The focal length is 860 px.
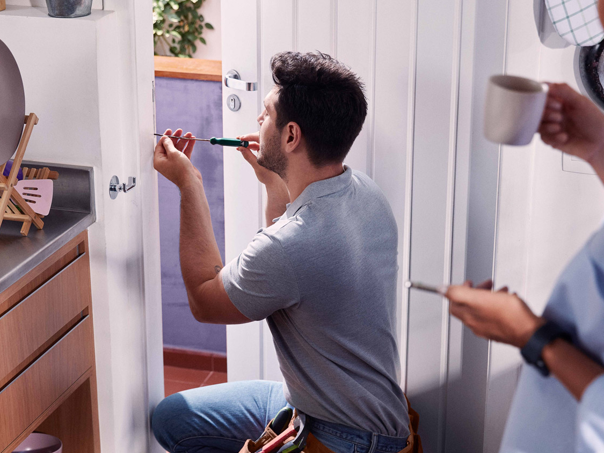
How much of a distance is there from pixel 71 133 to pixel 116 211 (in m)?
0.21

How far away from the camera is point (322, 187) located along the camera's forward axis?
5.81ft

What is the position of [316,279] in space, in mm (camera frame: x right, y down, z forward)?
(28, 106, 1707)

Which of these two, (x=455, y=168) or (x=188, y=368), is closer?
(x=455, y=168)

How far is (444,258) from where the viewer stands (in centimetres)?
207

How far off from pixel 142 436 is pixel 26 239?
28.3 inches

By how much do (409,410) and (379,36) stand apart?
2.90 ft

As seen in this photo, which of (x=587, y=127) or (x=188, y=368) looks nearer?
(x=587, y=127)

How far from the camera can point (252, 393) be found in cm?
217

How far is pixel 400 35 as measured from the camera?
1.96 meters

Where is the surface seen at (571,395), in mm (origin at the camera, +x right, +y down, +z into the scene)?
(304, 191, 983)

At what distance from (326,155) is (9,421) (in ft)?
2.78

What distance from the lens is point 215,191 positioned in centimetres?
306

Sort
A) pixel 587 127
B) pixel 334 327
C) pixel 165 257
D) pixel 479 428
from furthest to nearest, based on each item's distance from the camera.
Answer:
1. pixel 165 257
2. pixel 479 428
3. pixel 334 327
4. pixel 587 127

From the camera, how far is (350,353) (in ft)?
5.90

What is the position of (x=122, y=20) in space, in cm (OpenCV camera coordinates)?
(-40, -46, 190)

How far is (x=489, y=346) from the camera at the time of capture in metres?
2.04

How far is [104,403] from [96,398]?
29mm

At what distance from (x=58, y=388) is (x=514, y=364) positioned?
3.47ft

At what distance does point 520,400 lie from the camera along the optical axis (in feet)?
3.49

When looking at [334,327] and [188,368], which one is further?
[188,368]

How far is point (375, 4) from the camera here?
1964 mm

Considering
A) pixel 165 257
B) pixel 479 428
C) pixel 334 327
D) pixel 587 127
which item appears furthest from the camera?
pixel 165 257
